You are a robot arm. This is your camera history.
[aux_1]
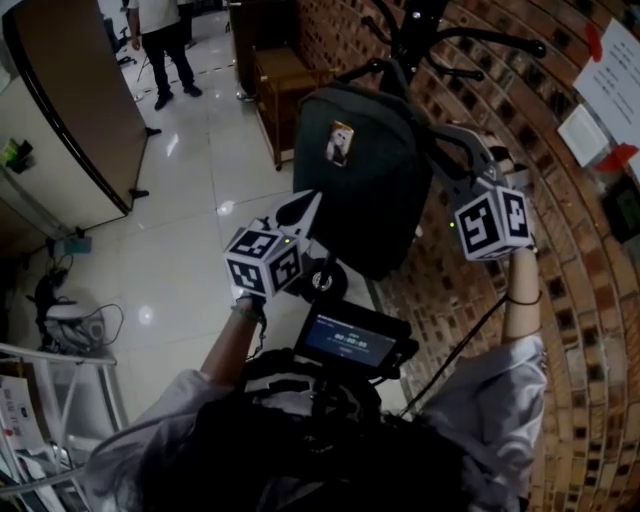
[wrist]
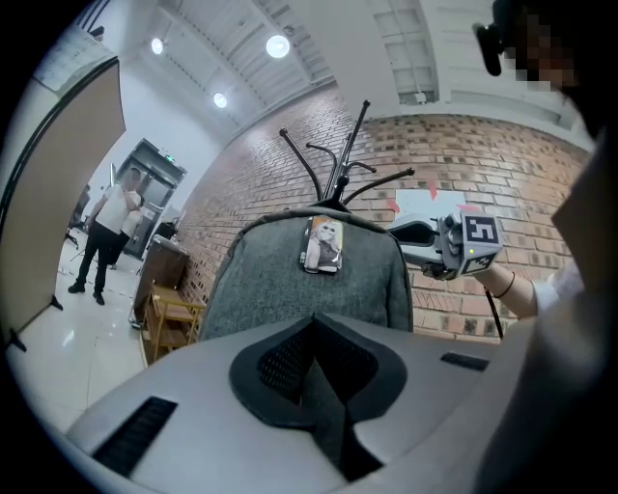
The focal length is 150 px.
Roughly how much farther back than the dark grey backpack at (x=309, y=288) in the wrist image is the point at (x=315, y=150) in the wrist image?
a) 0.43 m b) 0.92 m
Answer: b
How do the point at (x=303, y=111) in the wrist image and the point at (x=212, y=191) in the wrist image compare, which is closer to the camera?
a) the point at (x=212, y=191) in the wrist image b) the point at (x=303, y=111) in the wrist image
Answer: b
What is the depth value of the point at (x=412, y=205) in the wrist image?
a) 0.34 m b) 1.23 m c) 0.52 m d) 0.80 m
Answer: c
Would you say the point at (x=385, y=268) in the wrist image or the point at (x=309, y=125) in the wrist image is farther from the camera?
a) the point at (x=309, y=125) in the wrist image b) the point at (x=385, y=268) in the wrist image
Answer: a
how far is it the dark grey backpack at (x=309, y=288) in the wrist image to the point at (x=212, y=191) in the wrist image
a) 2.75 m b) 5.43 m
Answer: a
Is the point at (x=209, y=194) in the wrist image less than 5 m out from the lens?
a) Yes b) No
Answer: a
